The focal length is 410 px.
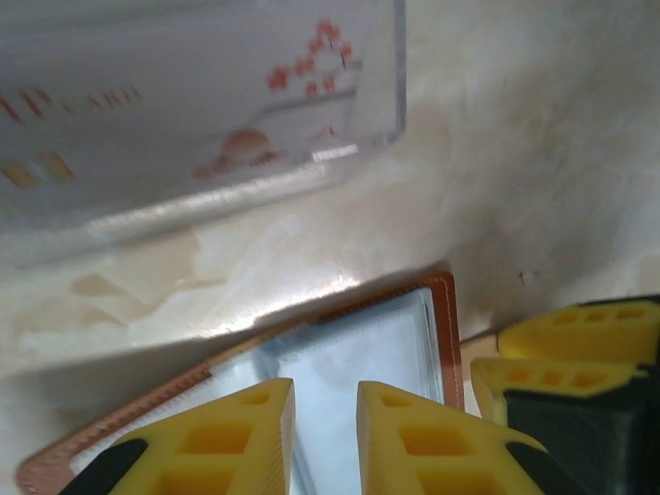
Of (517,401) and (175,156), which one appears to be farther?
(517,401)

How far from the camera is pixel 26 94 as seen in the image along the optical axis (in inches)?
2.79

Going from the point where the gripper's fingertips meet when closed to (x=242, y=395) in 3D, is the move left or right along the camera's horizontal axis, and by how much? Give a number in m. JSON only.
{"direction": "left", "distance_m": 0.017}

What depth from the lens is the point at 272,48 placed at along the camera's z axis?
0.08 metres

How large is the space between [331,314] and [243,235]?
4.5 cm

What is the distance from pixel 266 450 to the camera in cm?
6.2

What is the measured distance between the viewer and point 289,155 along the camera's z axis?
0.12 meters

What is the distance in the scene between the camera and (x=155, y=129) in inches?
3.49

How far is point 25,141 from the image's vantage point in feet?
0.26

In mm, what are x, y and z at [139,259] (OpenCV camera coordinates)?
(-57, 3, 126)

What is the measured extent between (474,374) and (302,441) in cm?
7.3

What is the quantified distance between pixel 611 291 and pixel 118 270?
23.0 centimetres

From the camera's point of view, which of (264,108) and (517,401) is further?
(517,401)

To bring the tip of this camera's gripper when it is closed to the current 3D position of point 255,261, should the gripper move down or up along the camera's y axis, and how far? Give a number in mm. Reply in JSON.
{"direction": "up", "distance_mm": 31}

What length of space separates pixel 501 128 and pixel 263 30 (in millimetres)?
111

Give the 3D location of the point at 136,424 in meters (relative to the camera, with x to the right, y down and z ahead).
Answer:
(-0.062, 0.058, 0.134)

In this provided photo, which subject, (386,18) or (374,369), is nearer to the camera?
(386,18)

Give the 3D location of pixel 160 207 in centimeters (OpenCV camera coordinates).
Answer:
(-5.0, -1.3, 12.3)

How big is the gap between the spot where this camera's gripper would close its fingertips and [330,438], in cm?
7.5

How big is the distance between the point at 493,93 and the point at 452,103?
0.02 meters

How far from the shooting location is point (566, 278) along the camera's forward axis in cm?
19.5

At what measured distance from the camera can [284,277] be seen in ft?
0.47

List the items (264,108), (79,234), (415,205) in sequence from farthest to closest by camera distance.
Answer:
(415,205) > (79,234) > (264,108)

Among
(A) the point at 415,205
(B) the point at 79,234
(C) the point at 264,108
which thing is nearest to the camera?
(C) the point at 264,108

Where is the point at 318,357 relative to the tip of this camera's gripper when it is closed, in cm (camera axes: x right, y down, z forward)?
(-0.3, 0.3, 5.0)

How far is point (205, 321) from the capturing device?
0.14 metres

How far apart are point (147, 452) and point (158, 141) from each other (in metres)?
0.07
